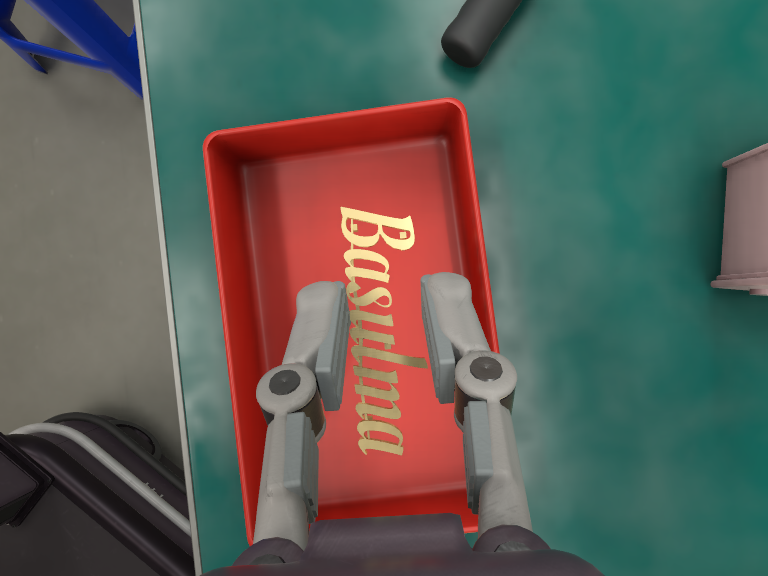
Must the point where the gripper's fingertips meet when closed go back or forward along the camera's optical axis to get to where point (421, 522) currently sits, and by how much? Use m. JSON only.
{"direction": "back", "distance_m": 0.059}

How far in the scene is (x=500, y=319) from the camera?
0.759 ft

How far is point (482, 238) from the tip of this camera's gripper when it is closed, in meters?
0.091

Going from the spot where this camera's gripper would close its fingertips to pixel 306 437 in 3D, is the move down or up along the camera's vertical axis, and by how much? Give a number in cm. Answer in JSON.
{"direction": "down", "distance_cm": 1.9}

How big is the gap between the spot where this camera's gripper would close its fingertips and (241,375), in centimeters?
11.1

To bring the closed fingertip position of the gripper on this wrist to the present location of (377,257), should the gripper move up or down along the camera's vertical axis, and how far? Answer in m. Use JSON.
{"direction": "up", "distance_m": 0.019}

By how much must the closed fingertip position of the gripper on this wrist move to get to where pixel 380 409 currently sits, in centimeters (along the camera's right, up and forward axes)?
(-0.1, -2.6, 0.9)

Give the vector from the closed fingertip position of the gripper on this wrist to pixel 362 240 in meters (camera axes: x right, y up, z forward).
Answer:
(-0.007, 0.024, 0.010)

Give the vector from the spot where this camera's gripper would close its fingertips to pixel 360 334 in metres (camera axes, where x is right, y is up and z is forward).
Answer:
(-0.007, -0.004, 0.010)

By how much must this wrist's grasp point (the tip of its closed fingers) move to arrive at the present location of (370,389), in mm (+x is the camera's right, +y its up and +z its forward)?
(-4, -20, 9)

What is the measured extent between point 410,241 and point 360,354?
36 mm

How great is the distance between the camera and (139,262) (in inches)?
39.69

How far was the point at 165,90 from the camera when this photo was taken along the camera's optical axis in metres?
0.242

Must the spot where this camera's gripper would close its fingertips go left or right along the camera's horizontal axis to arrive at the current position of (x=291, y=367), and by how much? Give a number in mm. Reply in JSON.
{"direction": "left", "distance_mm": 21}

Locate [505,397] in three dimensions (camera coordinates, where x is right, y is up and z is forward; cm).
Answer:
(2.5, -2.2, 9.0)

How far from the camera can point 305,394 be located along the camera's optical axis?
0.092m

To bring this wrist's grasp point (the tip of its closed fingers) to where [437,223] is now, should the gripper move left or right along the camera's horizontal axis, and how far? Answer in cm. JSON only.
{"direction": "right", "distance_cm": 2.8}

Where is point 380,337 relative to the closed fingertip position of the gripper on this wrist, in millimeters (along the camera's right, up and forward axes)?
(-1, -5, 9)

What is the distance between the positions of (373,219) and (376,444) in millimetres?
66

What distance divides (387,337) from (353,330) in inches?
0.40
